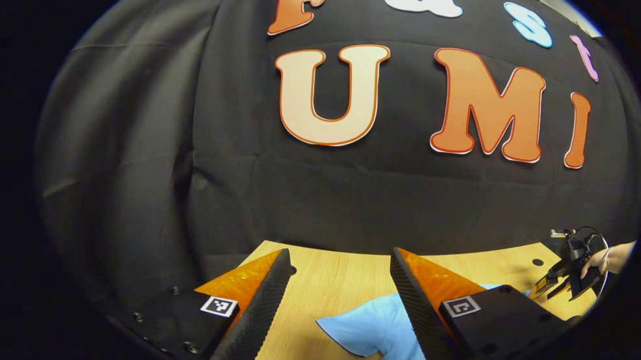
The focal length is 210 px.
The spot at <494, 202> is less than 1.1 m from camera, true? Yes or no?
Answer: yes
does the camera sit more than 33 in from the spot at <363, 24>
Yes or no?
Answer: no
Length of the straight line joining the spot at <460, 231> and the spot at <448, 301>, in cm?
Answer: It's about 60.0 cm.
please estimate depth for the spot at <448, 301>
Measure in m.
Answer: 0.067 m, roughly.
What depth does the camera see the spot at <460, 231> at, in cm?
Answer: Maybe 52.0 cm.
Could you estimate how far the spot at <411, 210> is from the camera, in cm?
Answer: Looks like 55.7 cm.
